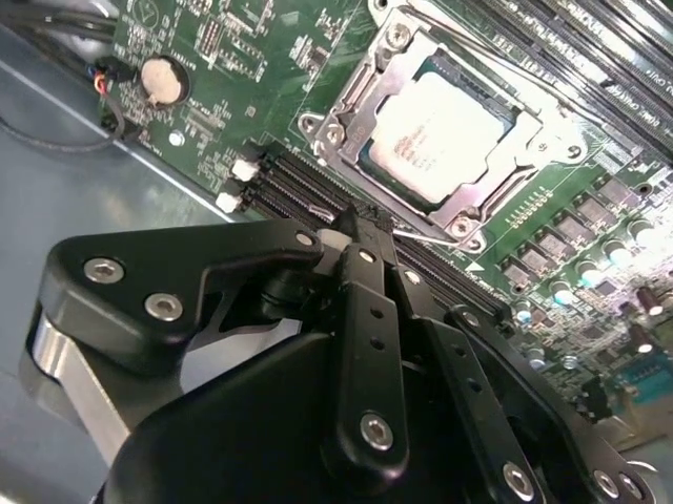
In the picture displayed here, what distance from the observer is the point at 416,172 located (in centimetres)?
17.6

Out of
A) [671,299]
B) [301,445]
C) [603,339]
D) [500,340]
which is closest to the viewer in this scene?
[301,445]

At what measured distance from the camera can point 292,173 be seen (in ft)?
0.65

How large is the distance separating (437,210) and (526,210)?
38 mm

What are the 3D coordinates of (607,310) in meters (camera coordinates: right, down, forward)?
(0.128, 0.028, 0.194)

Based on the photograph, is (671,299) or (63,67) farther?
(63,67)

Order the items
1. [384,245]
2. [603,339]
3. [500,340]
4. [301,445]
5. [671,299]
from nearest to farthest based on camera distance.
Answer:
[301,445] → [500,340] → [384,245] → [671,299] → [603,339]

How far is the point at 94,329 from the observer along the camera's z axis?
6.5 centimetres

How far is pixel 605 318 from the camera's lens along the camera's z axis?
19.6cm

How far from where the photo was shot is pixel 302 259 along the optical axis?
0.345ft

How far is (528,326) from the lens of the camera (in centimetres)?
21.0

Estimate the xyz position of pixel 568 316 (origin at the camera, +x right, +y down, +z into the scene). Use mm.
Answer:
(113, 32, 201)

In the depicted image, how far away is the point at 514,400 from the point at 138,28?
20.5 cm

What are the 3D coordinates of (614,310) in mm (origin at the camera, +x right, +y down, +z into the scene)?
(131, 28, 193)

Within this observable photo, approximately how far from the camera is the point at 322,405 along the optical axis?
0.229 feet

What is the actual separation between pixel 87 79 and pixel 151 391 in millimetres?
215

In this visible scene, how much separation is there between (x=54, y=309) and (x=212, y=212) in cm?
15.1

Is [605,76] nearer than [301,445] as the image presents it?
No

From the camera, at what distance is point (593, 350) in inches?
8.13

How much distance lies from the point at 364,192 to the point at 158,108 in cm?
10.6

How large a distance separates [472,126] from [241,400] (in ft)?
0.45

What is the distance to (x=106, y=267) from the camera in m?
0.07

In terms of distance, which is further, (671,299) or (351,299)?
(671,299)
